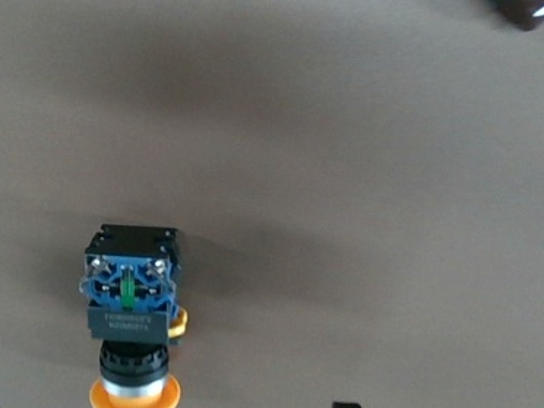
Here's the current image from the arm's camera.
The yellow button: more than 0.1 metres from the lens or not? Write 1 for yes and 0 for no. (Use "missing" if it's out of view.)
1
